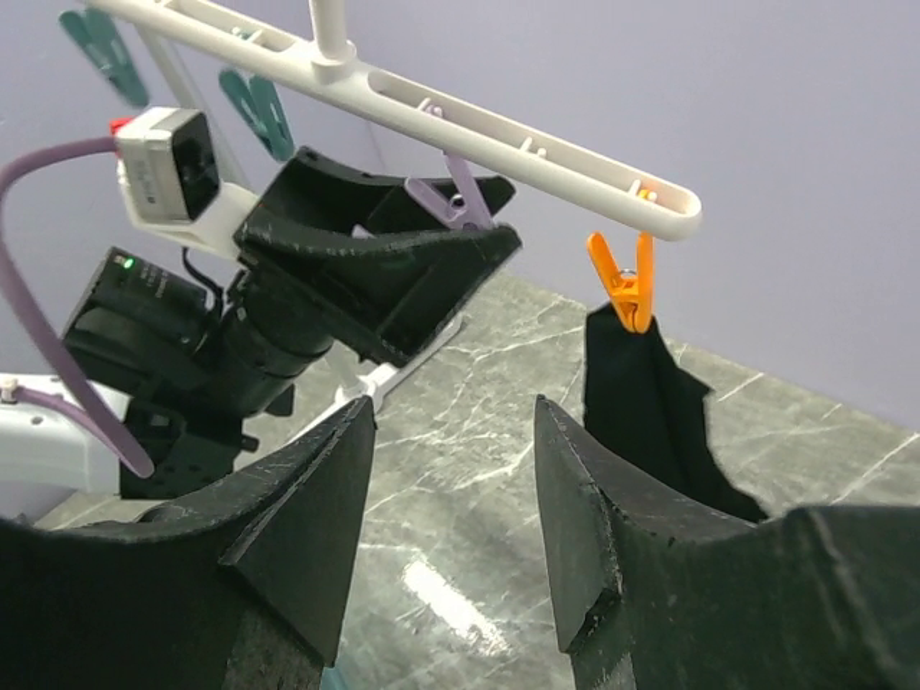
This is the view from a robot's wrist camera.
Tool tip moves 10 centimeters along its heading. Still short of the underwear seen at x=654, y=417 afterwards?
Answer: no
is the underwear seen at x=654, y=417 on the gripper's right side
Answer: yes
